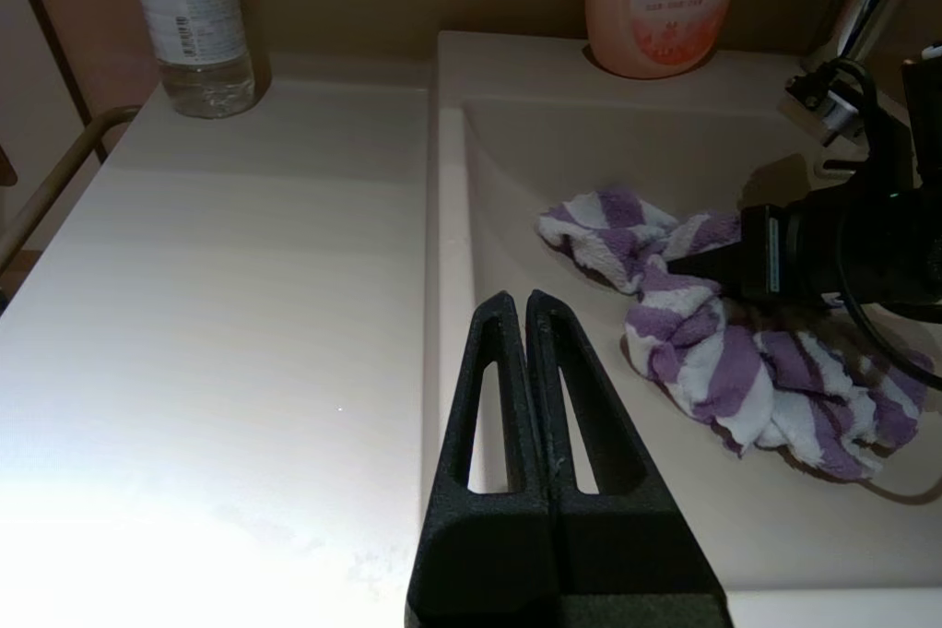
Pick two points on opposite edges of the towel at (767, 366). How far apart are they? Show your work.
Real span ≈ 25.0 cm
Edge pixels: (580, 195), (878, 468)
Span in pixels = √((878 - 580)² + (468 - 195)²) = 404 px
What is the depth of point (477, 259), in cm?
30.0
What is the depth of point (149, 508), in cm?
25.9
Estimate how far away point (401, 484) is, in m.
0.274
